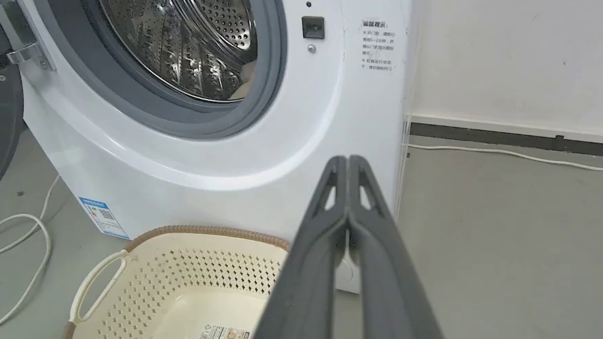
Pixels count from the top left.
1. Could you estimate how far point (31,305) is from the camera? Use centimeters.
It's about 69.0 cm away.
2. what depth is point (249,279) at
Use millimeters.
That's 618 mm.
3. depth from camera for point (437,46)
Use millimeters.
767 mm, roughly.
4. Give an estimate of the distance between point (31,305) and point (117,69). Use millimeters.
Around 504 mm, point to point.
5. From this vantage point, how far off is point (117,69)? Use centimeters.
51.6 cm, roughly.
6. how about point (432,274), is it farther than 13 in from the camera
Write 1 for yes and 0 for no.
1
